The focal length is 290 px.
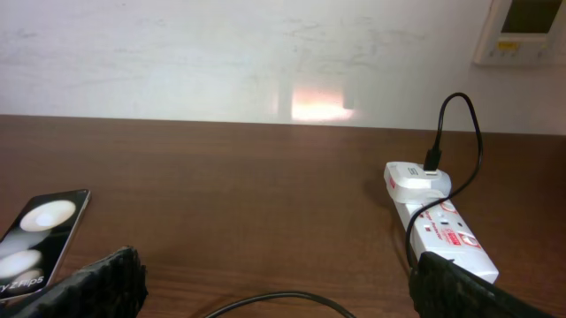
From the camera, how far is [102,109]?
63.5cm

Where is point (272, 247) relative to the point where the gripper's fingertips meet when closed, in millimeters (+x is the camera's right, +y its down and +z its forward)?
(-8, 66, 228)

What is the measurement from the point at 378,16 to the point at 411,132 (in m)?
0.242

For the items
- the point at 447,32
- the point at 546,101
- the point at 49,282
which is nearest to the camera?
the point at 49,282

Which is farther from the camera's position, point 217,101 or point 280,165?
point 217,101

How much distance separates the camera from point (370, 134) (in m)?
0.588

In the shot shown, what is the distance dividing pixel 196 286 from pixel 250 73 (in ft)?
1.382

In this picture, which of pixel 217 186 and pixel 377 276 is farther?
pixel 217 186

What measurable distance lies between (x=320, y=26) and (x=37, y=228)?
1.716ft

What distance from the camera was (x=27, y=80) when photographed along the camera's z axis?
612mm

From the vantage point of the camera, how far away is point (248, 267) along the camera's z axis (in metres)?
0.299

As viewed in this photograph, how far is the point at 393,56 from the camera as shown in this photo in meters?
0.547

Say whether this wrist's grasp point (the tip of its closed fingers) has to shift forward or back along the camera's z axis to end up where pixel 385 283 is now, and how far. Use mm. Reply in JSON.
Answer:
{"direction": "forward", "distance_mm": 190}

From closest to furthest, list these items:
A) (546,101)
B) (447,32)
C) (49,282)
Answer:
(49,282), (447,32), (546,101)

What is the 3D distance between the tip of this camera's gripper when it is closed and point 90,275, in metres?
0.053

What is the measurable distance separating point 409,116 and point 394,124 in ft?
0.110

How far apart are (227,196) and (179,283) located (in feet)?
0.467

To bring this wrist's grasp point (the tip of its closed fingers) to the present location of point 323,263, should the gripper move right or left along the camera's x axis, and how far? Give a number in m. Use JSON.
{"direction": "right", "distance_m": 0.046}

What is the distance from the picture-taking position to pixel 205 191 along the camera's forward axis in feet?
1.353

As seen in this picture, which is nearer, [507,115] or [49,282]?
[49,282]

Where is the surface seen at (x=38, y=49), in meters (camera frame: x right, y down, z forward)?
(-0.493, -0.221, 0.579)

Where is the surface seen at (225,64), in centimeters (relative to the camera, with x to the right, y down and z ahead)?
(-10.9, -18.6, 57.3)

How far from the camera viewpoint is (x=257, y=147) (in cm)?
53.3

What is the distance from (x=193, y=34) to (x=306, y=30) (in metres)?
0.216

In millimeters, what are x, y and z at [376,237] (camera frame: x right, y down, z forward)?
(113, 94, 339)

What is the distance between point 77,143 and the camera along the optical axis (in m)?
0.535

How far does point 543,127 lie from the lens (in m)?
0.600
